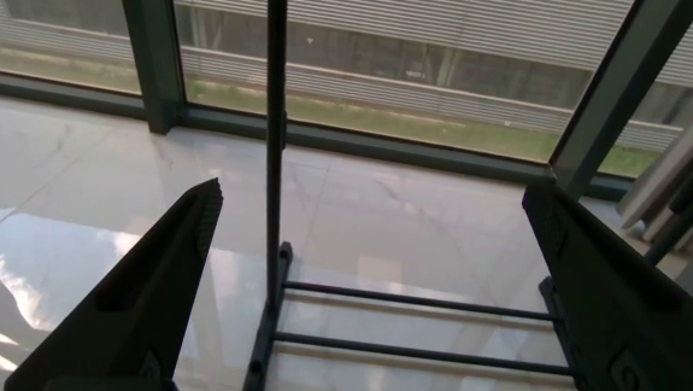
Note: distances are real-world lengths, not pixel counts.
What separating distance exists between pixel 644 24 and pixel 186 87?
1.371m

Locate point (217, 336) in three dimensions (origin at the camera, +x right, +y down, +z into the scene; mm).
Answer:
(-268, 292, 805)

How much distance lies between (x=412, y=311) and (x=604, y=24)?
3.232 ft

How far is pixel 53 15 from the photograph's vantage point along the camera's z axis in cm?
119.3

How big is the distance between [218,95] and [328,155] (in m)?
0.430

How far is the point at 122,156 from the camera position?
116.5 centimetres

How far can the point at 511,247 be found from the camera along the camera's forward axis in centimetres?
115.1

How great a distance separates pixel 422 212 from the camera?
1.202 m

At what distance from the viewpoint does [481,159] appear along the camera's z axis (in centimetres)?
139.6

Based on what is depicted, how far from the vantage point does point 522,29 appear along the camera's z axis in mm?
1162

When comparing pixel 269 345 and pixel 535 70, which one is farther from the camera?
pixel 535 70

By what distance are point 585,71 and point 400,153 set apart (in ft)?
2.018

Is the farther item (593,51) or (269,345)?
(593,51)

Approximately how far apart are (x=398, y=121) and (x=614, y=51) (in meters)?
0.654

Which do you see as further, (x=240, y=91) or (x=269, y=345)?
(x=240, y=91)

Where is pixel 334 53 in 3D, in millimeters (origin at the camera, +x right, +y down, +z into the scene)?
(-39, -444, 1233)

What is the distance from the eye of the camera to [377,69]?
4.122ft

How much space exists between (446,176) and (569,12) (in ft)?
1.928

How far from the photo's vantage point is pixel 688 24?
0.973 metres

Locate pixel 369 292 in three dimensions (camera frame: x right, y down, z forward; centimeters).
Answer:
(5.4, 23.2, 94.0)

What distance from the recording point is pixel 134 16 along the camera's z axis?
1.107 metres
